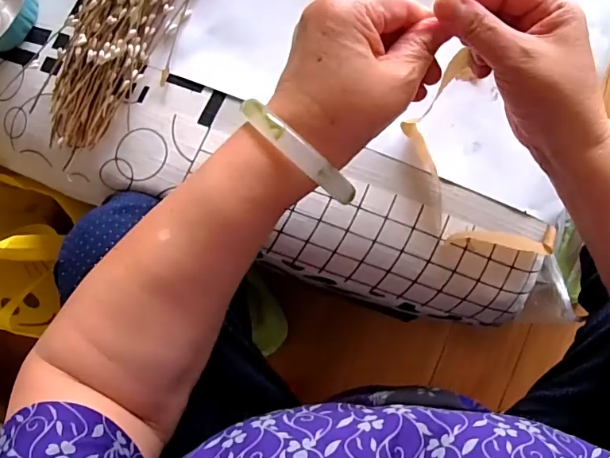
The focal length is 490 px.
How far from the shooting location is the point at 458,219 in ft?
1.122

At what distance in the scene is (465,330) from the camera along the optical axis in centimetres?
73.6

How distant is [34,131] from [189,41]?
0.156m

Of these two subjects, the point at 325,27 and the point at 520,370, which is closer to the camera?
the point at 325,27

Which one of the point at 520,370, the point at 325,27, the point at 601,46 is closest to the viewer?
the point at 325,27

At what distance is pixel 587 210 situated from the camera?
245 millimetres

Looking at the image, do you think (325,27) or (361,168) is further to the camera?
(361,168)

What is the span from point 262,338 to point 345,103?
586 mm

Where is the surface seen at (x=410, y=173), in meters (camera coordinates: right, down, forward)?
(0.075, -0.040, 0.341)

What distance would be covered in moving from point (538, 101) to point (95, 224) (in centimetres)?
28.4

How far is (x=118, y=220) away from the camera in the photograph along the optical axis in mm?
315

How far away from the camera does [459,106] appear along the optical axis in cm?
34.0

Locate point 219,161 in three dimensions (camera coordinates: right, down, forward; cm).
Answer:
(-4.4, -3.4, 24.5)

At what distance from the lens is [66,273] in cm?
30.3

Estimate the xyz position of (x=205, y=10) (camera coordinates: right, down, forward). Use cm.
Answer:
(-8.6, -17.0, 35.6)

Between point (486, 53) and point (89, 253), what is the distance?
0.269 m

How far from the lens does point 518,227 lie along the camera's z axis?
34.2 cm

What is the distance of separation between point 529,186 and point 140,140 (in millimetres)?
299

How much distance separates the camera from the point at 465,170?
13.41 inches

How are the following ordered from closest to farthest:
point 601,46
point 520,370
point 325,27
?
1. point 325,27
2. point 601,46
3. point 520,370

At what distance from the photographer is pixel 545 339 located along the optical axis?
71.8cm

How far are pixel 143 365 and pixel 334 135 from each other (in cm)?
16.0
